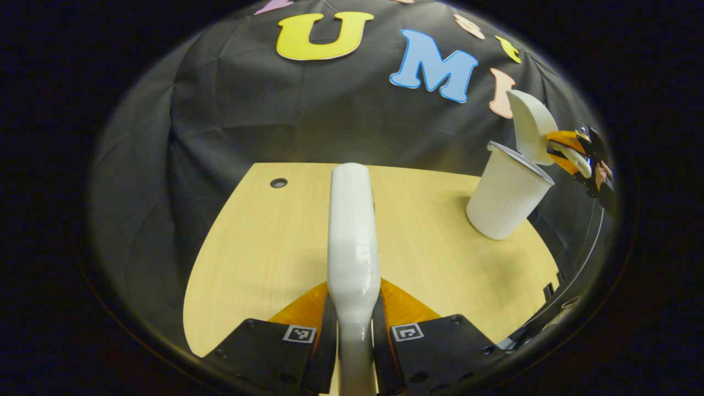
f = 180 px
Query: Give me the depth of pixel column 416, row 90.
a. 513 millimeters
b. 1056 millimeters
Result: a
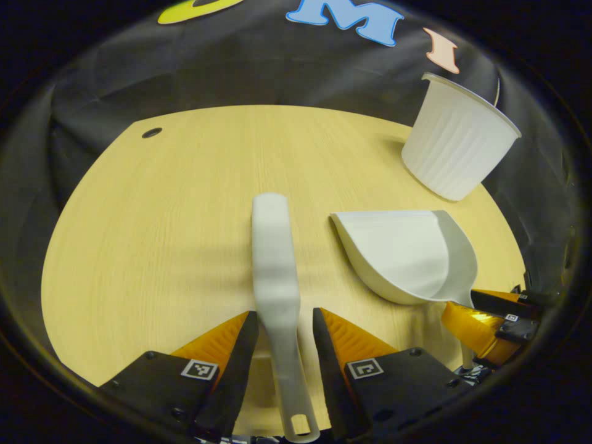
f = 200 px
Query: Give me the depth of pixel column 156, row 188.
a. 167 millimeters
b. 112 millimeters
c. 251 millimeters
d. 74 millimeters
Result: c
